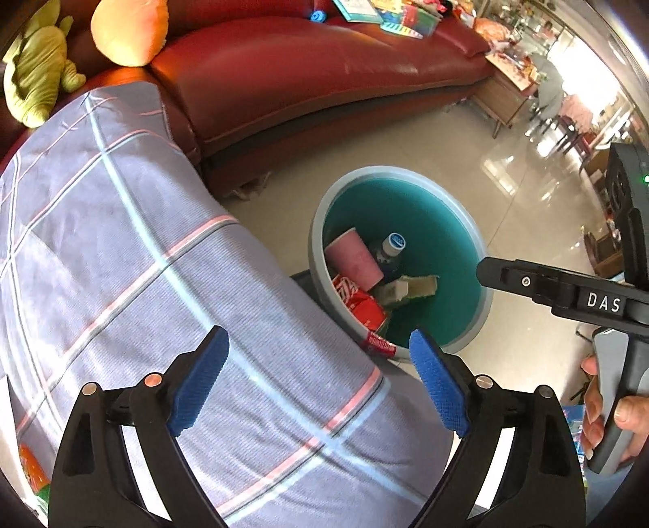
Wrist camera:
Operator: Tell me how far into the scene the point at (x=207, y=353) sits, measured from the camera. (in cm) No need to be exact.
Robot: about 9 centimetres
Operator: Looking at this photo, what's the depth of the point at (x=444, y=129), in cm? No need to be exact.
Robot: about 110 centimetres
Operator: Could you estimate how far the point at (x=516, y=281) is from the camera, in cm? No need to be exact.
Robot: about 11 centimetres
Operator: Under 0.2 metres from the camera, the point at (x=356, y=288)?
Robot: no
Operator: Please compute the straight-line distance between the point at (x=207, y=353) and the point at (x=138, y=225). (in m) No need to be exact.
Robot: about 0.12 metres
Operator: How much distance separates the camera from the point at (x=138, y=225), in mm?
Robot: about 147 millimetres
